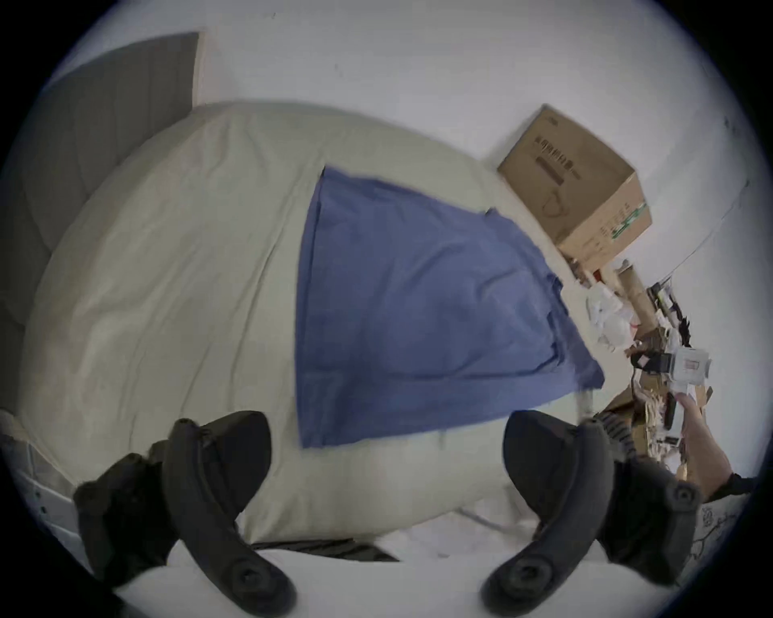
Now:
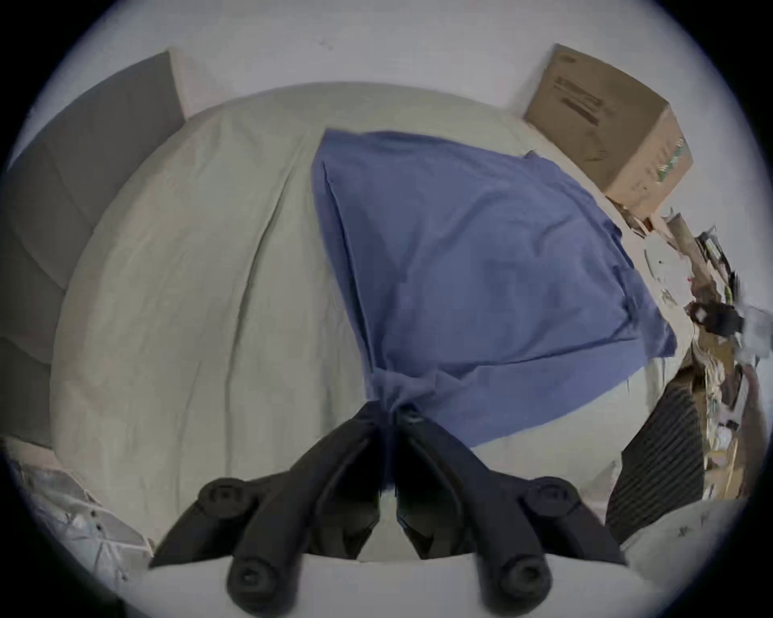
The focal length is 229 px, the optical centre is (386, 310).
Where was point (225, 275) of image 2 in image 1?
[233, 286]
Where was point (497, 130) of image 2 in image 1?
[470, 187]
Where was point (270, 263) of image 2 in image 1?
[274, 284]
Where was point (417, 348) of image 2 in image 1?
[383, 366]
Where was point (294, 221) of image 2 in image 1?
[295, 251]
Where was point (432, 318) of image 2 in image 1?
[396, 346]
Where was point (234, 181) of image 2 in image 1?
[240, 196]
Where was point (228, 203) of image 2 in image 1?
[235, 218]
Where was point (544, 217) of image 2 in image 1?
[493, 274]
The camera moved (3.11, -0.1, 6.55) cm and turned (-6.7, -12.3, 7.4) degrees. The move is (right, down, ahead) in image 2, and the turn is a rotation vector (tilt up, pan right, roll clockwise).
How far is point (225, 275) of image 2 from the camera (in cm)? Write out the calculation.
Same point in image 1: (233, 286)
Lens distortion: too large to triangulate
Estimated depth ≈ 19.2 cm
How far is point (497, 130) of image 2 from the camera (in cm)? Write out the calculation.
Same point in image 1: (470, 187)
Lens distortion: too large to triangulate
Estimated depth ≈ 51.7 cm
